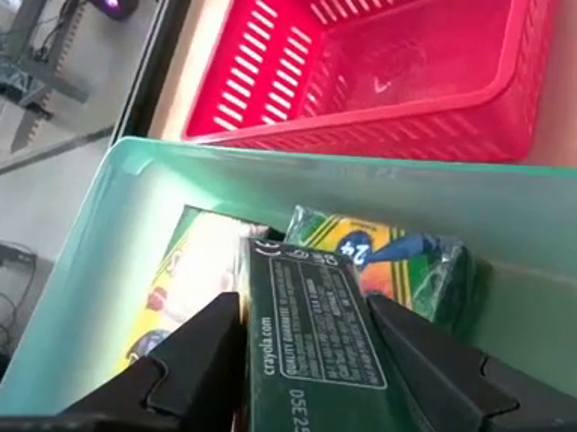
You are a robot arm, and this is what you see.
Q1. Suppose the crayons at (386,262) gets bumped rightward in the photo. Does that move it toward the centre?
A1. No

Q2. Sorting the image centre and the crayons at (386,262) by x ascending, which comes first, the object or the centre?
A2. The centre

